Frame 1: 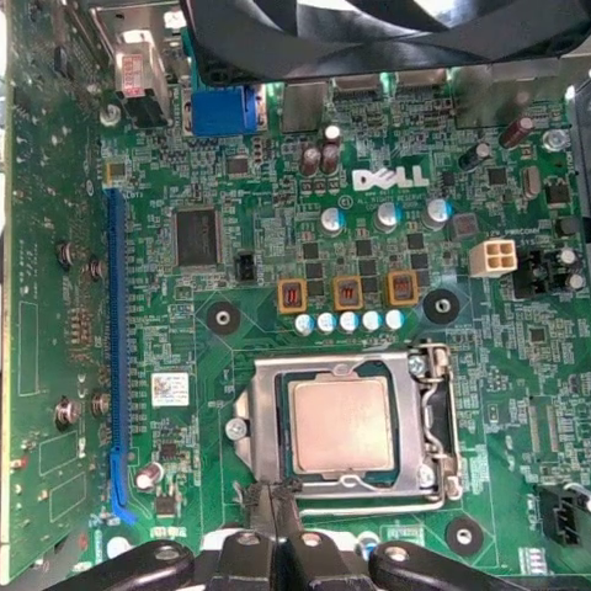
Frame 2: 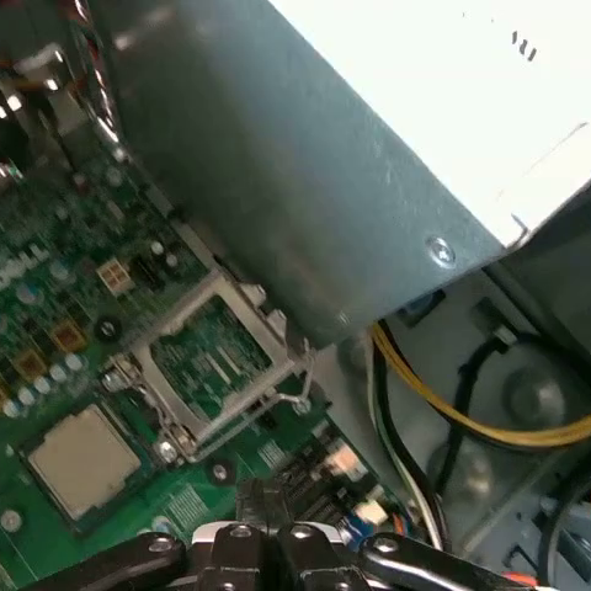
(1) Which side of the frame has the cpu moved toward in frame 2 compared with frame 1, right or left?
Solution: left
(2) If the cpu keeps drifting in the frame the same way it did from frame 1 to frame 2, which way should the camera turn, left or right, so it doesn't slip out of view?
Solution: left
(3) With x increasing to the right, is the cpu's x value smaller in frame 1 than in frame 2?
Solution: no
